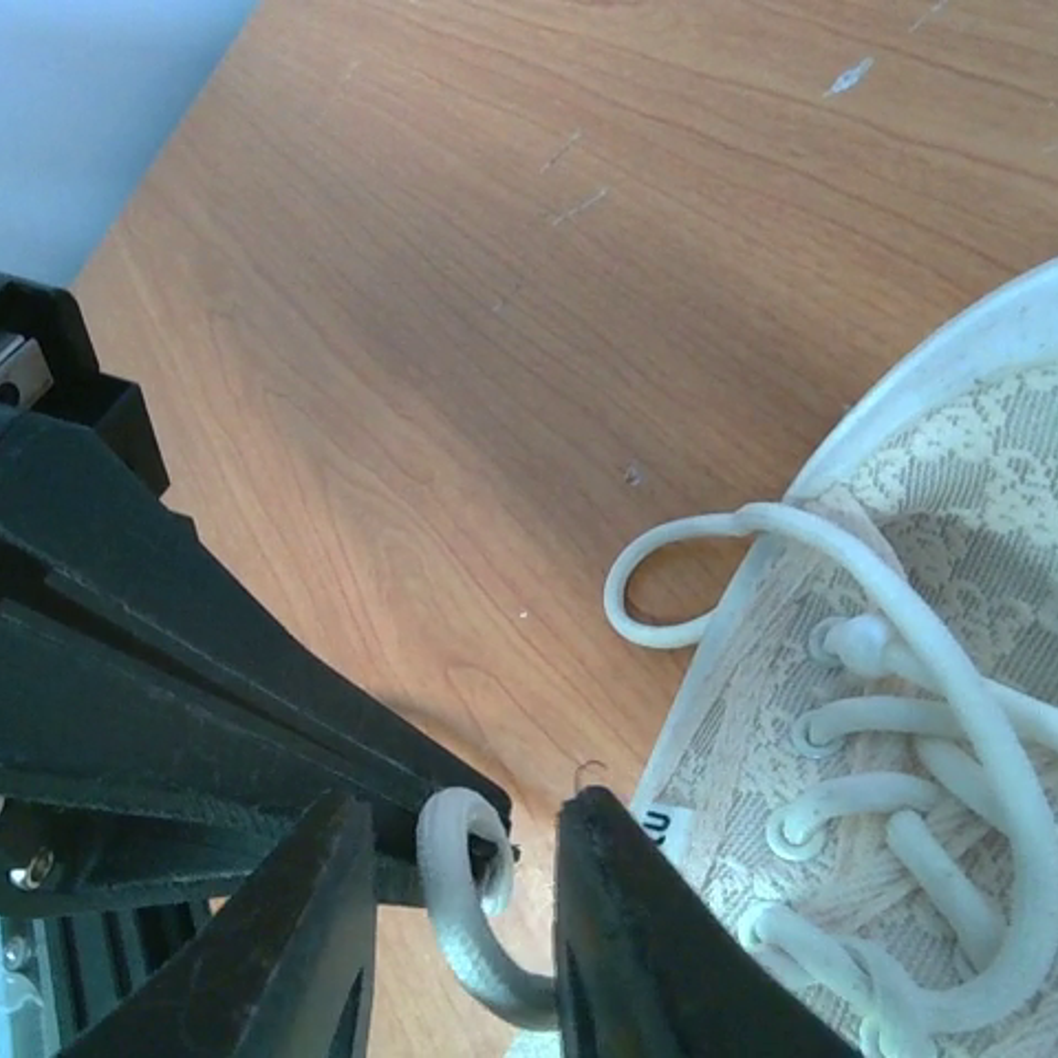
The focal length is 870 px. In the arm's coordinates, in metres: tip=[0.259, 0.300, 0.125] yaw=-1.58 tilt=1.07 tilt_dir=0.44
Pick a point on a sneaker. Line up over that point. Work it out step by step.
Sneaker: pixel (911, 726)
Going straight down, the gripper lands at: (464, 833)
Error right in the image ≈ 0.035 m
Error up in the image ≈ 0.018 m
Image right, in the arm's axes = (cos(yaw), sin(yaw)) = (cos(-1.58), sin(-1.58)) = (-0.009, -1.000)
Image up, in the arm's axes = (-sin(yaw), cos(yaw)) = (1.000, -0.009)
Move = error right * image right + error up * image up = 0.035 * (-0.009, -1.000) + 0.018 * (1.000, -0.009) = (0.018, -0.035) m
Goal = tip + move = (0.259, 0.300) + (0.018, -0.035) = (0.277, 0.265) m
Length of the move = sqrt(0.018^2 + (-0.035)^2) = 0.039 m
Lined up before the move (within 0.02 m)? 0.039 >= 0.02, so no
